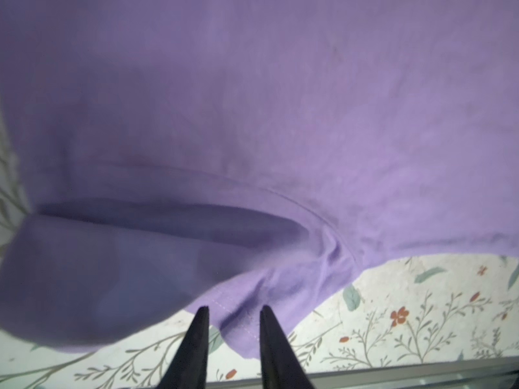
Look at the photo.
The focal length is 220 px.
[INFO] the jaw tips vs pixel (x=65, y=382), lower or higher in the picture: higher
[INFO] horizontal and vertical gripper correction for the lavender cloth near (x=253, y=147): right 1.1 centimeters, then up 5.9 centimeters
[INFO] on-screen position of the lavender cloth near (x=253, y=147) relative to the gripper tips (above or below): above
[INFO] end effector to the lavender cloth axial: 4.3 centimeters
